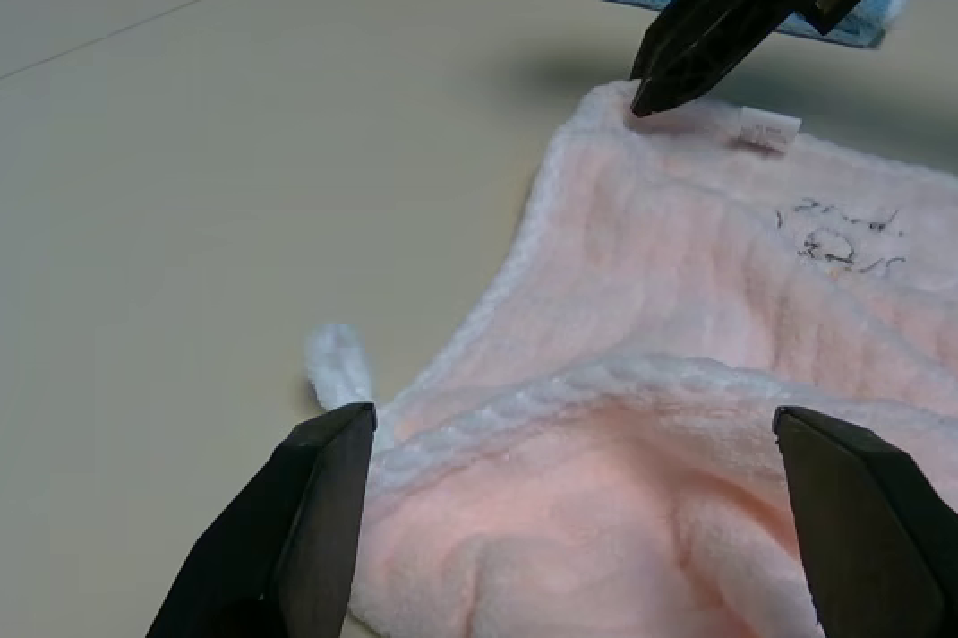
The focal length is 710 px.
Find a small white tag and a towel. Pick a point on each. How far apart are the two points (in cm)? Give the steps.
Small white tag: pixel (769, 129), depth ≈ 30.0 cm
Towel: pixel (577, 531), depth ≈ 17.2 cm
Difference across the image ≈ 16.8 cm
Depth difference = 30.0 − 17.2 = 12.8 cm
Distance = √(difference across the image² + depth difference²) = √(16.8² + 12.8²) = 21.1 cm
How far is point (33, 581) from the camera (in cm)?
17.1
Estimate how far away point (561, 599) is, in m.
0.158
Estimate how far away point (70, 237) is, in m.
0.263
